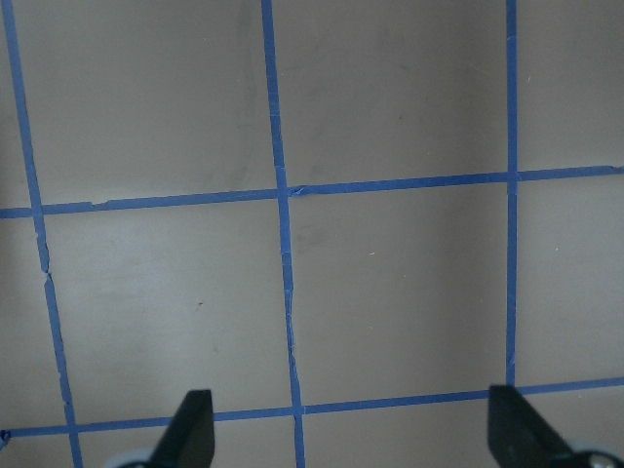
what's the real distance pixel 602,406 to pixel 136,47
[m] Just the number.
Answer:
0.625
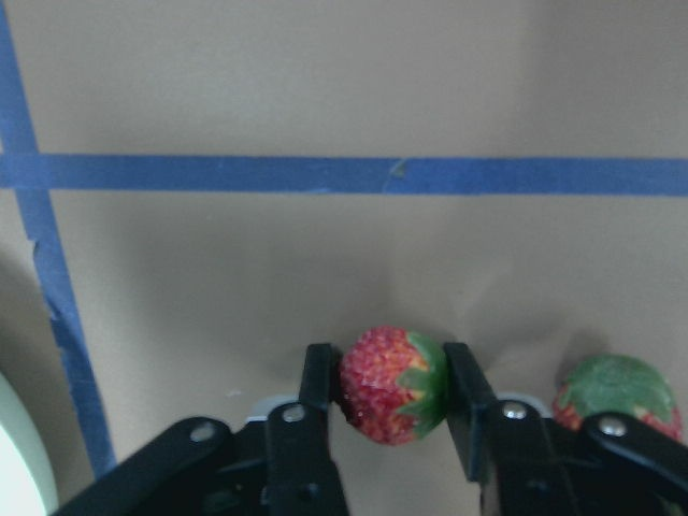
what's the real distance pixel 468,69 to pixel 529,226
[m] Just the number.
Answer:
0.044
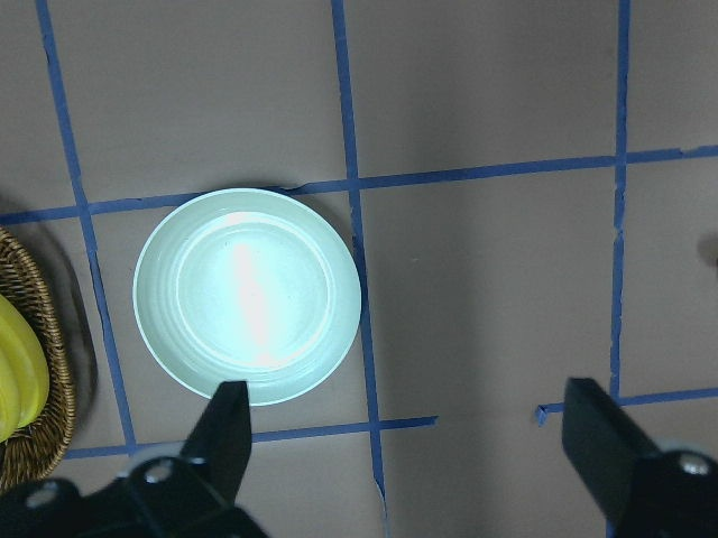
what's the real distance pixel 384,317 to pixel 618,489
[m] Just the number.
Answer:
0.379
